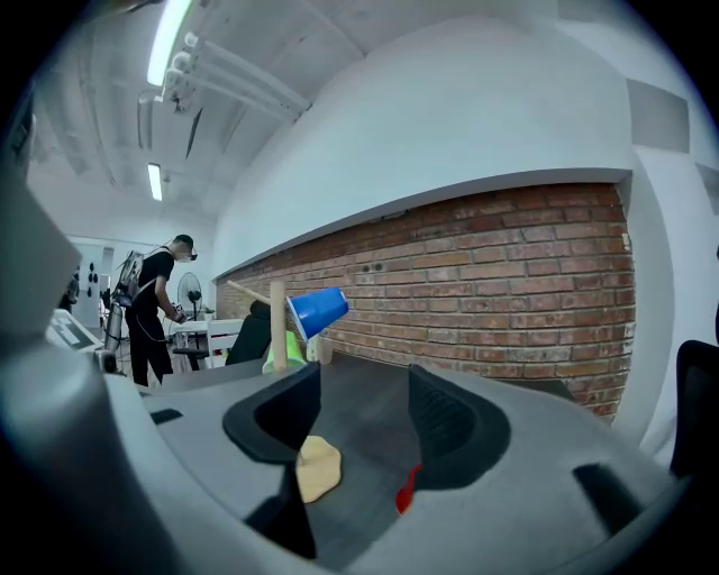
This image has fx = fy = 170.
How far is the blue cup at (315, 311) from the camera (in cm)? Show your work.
Physical span ~ 7.7 cm
Opposite edges: (296, 320), (346, 299)
Apparent span = sqrt((346 - 296)**2 + (320 - 299)**2) = 54 px
Depth = focal length * physical span / apparent span = 170 * 7.7 / 54 = 24.2 cm
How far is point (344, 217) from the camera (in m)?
0.755
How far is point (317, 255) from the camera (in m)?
1.063
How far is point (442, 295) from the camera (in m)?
0.609
